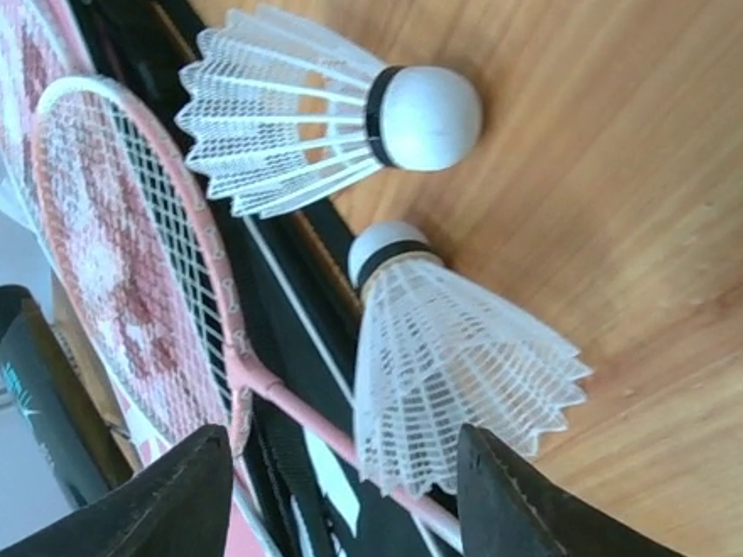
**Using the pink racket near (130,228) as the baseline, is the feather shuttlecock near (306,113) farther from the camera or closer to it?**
closer

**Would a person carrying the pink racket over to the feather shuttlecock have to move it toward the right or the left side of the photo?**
right

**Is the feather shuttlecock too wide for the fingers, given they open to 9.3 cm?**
no

